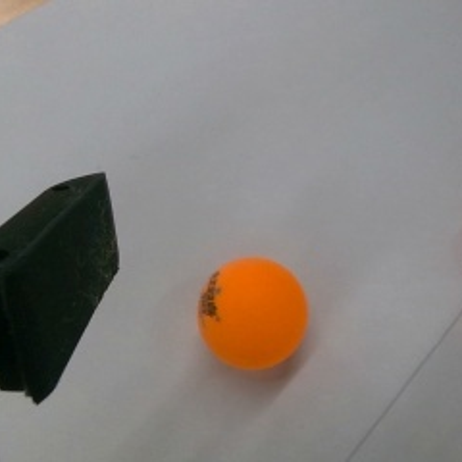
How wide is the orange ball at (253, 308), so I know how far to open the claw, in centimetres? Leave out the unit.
3.7
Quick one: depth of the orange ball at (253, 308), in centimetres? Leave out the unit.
13.6
